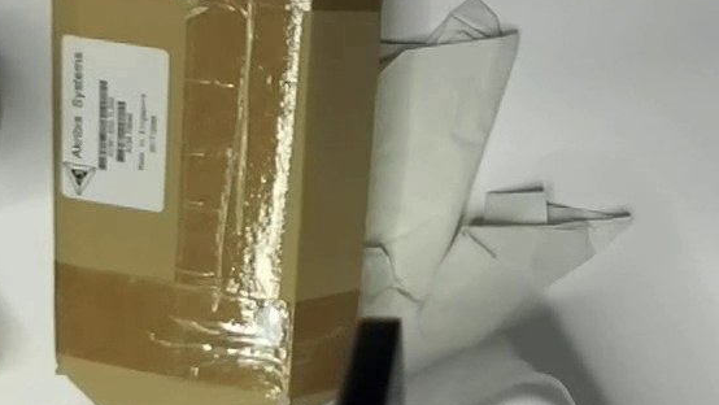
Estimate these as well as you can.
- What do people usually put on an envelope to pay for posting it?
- A postage stamp
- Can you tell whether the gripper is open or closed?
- No, not clear from this view
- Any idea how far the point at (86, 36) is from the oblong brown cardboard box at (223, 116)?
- 0.069 m
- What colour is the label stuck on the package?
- White
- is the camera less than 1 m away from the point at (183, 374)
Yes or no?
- yes
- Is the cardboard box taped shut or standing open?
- Taped shut
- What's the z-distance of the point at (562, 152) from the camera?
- Around 0.497 m.
